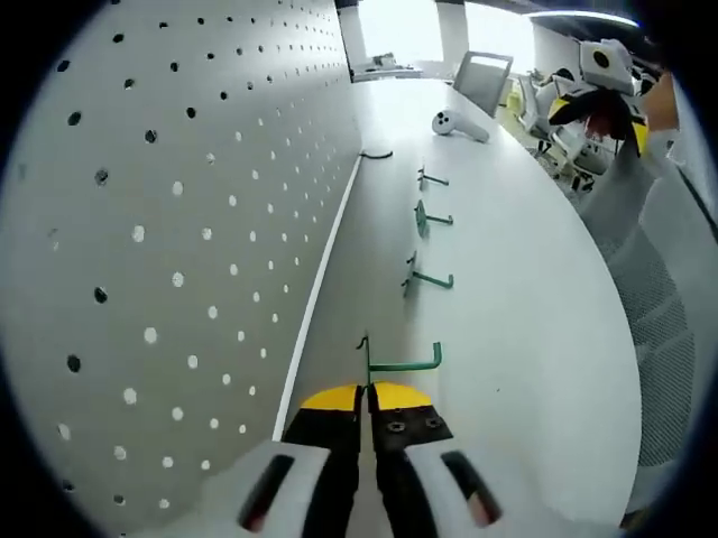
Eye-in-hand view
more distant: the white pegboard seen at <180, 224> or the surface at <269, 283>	The surface at <269, 283>
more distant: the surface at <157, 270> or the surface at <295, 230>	The surface at <295, 230>
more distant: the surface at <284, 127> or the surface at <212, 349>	The surface at <284, 127>
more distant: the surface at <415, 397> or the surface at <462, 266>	The surface at <462, 266>
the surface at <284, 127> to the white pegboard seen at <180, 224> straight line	0.113 meters
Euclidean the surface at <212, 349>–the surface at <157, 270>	0.047 meters
